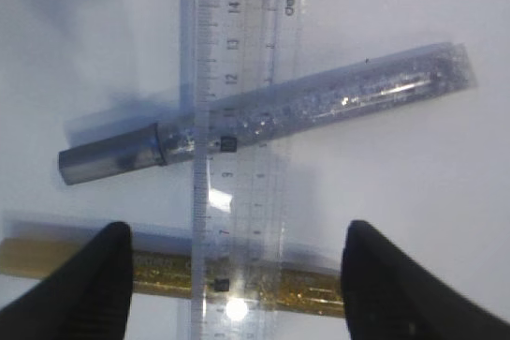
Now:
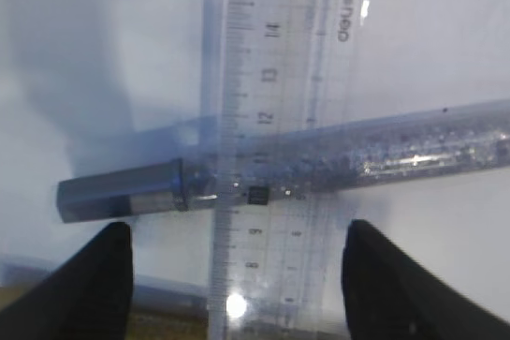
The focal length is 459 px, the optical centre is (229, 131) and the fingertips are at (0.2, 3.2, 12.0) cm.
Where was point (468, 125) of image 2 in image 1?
[381, 72]
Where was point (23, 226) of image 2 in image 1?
[29, 187]
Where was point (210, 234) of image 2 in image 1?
[189, 179]
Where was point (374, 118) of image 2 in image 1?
[316, 74]
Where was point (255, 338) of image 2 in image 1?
[231, 266]
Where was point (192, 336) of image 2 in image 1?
[175, 268]
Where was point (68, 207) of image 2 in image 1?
[69, 172]
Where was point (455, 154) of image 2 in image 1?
[372, 95]
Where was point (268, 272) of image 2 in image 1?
[238, 209]
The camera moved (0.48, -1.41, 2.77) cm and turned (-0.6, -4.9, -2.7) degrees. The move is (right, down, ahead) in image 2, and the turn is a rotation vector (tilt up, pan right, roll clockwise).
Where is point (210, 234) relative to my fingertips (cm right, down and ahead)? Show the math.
Match in image 1: (189, 179)
Lens distortion: small
Without the rotation = (189, 179) rotated by (0.6, 4.9, 2.7) degrees = (226, 173)
Parallax in y = 173 - 234 = -61 px
Pixels from centre = 173 - 131 = 42 px
Depth = (focal length * move down - pixels from centre * move ahead) / parallax = (459 * (-1.41) - 42 * 2.77) / (-61) = (-647.19 - 116.34) / (-61) = -763.53 / (-61) = 12.5 cm
Right of the camera = (x - centre x) * depth / focal length = (210 - 229) * 12.5 / 459 = -0.5 cm
Down from the camera = (y - centre y) * depth / focal length = (234 - 131) * 12.5 / 459 = 2.8 cm
Offset = (right, down, depth) - fingertips = (-0.5, 2.8, 12.5) - (0.2, 3.2, 12.0) = (-0.7, -0.4, 0.5) cm
Would closing now pinch that exact spot? maybe
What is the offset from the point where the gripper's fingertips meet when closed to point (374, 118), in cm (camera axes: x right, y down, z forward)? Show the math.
Match in image 1: (316, 74)
Lens distortion: small
Without the rotation = (316, 74) rotated by (0.6, 4.9, 2.7) degrees = (360, 73)
Parallax in y = 73 - 118 = -45 px
Pixels from centre = 73 - 131 = -58 px
Depth = (focal length * move down - pixels from centre * move ahead) / parallax = (459 * (-1.41) - (-58) * 2.77) / (-45) = (-647.19 - (-160.66)) / (-45) = -486.53 / (-45) = 10.8 cm
Right of the camera = (x - centre x) * depth / focal length = (374 - 229) * 10.8 / 459 = 3.4 cm
Down from the camera = (y - centre y) * depth / focal length = (118 - 131) * 10.8 / 459 = -0.3 cm
Offset = (right, down, depth) - fingertips = (3.4, -0.3, 10.8) - (0.2, 3.2, 12.0) = (3.2, -3.5, -1.2) cm
Would closing now pinch that exact spot? no
